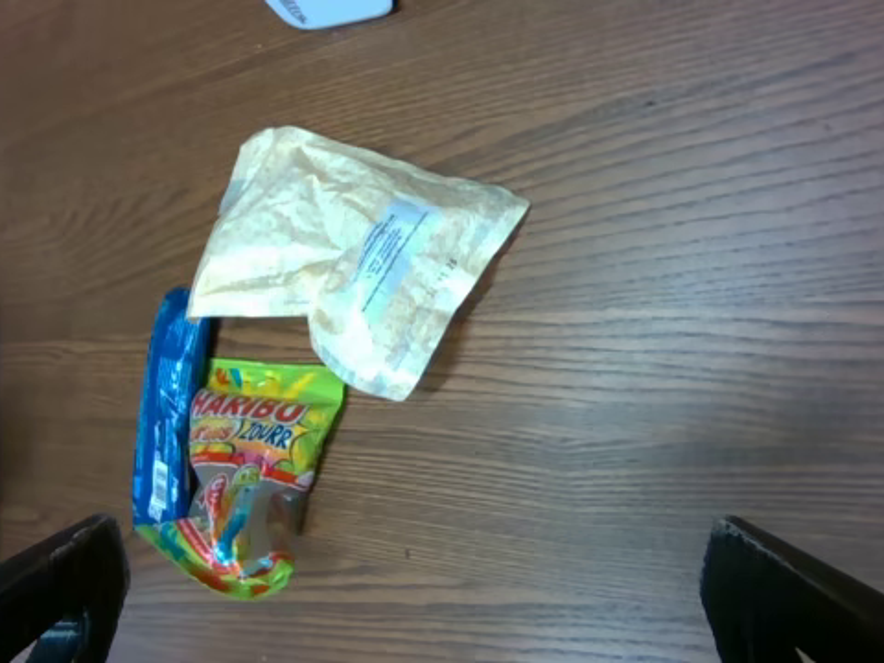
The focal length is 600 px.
<question>Scanning the photo from the right edge inward, does the barcode at pixel (161, 466) show up earlier than the packet at pixel (356, 240)?</question>
<answer>no</answer>
<question>After turning the printed photo 180 degrees, which side of the packet at pixel (356, 240) is the barcode at pixel (161, 466) on, right or left?</question>
<answer>right</answer>
<question>If the robot must leave behind whichever item appears nearer the top of the photo, which of the packet at pixel (356, 240) or the barcode at pixel (161, 466) does it take?</question>
<answer>the barcode</answer>
